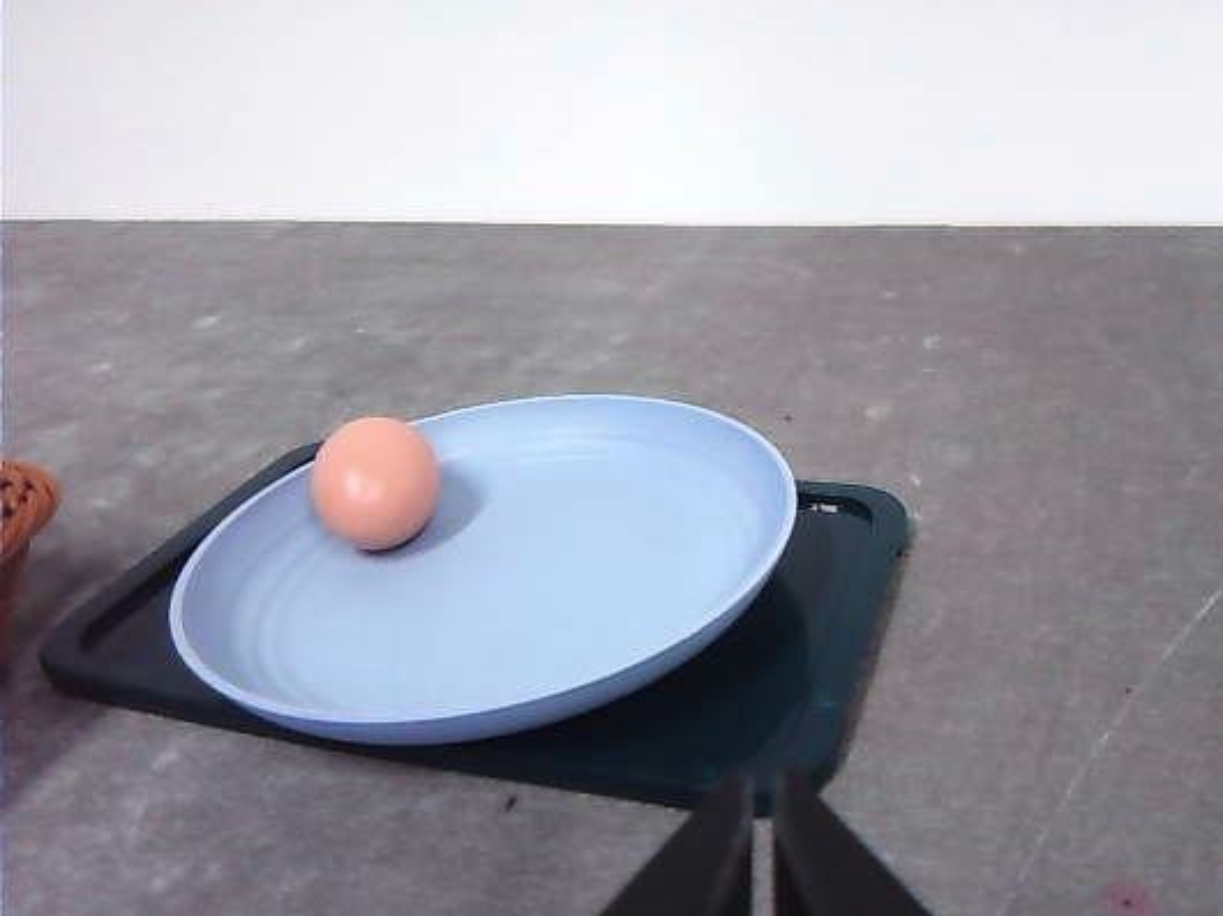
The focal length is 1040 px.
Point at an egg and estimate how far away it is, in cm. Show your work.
Position in the image: (377, 478)
Endpoints: (346, 540), (405, 423)
Apparent size = √((405 − 346)² + (540 − 423)²) = 131 px
Actual size ≈ 4.8 cm
Depth = focal length × actual size / apparent size = 1040 × 4.8 / 131 = 38.1 cm
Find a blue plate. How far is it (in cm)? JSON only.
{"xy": [603, 531], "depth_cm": 37.9}
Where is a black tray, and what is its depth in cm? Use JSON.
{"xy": [755, 704], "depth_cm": 30.2}
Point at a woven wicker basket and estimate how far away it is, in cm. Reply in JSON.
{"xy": [28, 490], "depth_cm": 32.1}
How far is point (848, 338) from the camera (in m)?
0.543
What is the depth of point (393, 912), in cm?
25.6
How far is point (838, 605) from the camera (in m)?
0.340
